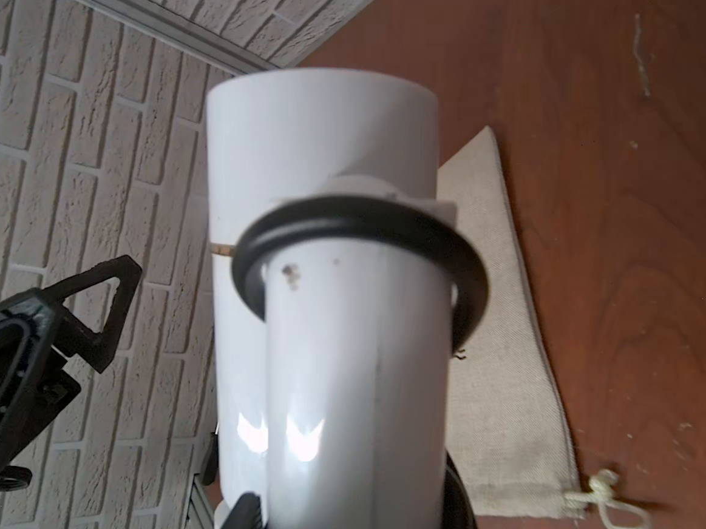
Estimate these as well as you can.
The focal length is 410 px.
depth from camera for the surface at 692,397 0.189 metres
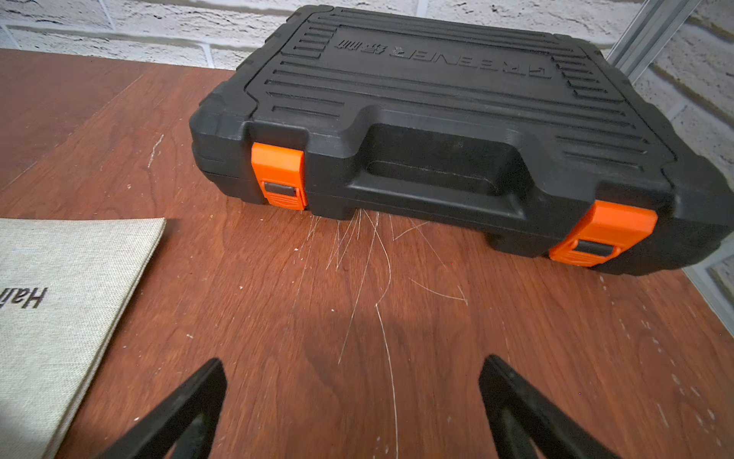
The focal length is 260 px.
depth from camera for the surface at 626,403 0.153 metres
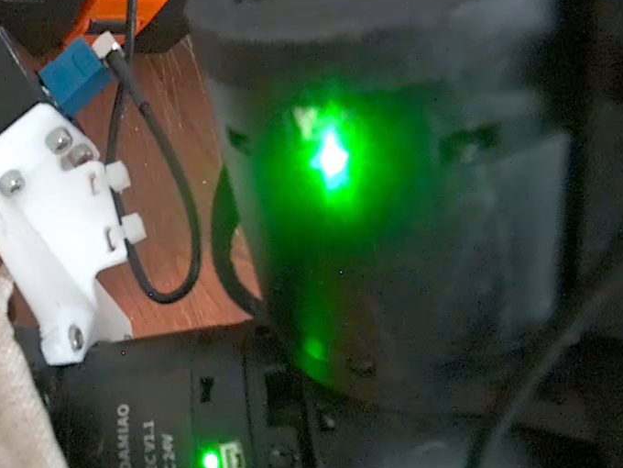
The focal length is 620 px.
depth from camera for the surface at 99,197 0.151 metres
